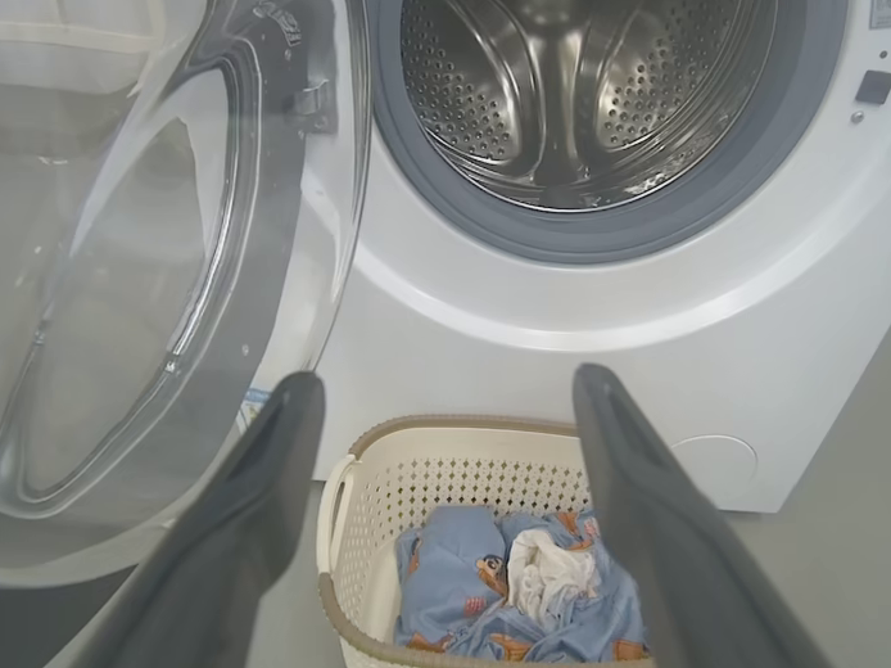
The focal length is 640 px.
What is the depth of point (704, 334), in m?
0.53
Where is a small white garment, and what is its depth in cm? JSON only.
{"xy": [548, 572], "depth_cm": 49.4}
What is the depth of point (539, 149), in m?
0.52
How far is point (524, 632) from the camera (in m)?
0.46
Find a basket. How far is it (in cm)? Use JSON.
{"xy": [502, 465], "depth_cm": 58.8}
